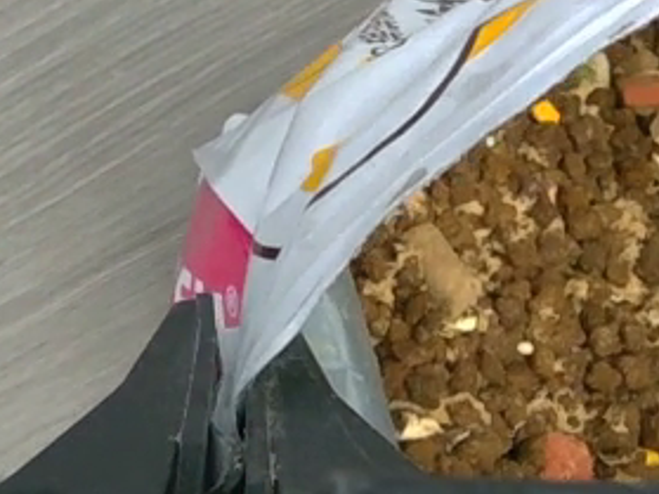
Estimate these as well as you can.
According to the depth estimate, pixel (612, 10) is 10.7 cm from the camera.
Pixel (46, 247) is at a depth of 39.9 cm.
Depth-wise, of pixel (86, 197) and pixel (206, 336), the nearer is pixel (206, 336).
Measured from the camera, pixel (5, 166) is 40.0 cm away.
